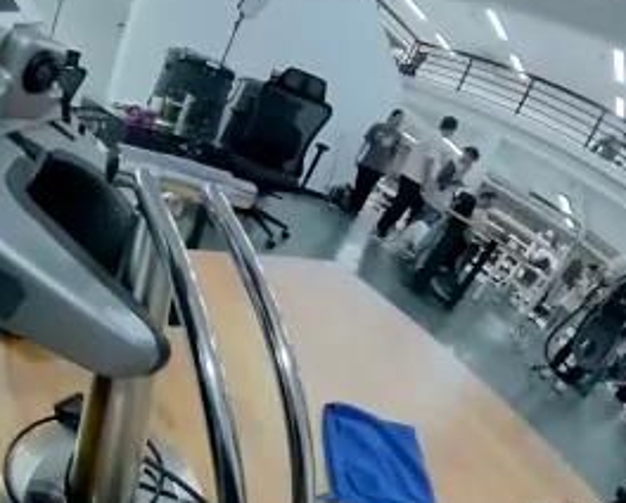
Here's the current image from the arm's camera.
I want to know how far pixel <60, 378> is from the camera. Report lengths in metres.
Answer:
It's roughly 0.284 metres from the lens.
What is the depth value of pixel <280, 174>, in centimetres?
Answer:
About 244.6 centimetres.
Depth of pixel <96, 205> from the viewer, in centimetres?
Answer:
15.1 centimetres, roughly.
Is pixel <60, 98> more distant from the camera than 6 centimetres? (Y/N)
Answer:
Y.
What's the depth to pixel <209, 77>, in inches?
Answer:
Around 109.6 inches.
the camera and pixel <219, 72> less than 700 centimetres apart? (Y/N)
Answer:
Y.
